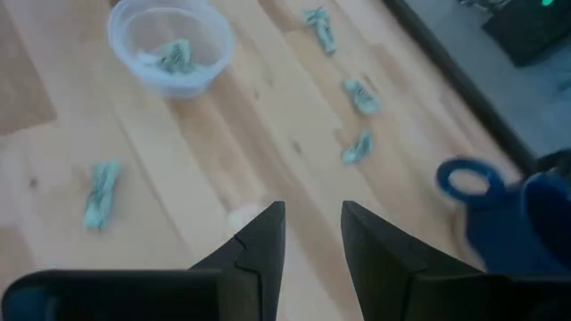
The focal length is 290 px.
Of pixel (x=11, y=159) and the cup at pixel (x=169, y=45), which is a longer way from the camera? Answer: The cup at pixel (x=169, y=45)
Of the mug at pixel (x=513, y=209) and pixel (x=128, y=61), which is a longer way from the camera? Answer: The mug at pixel (x=513, y=209)
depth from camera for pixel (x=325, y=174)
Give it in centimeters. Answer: 31.9 centimeters
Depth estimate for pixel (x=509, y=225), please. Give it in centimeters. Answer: 28.1 centimeters
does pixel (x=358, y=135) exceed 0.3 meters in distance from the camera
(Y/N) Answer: Y
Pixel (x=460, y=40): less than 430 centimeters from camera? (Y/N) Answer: Y
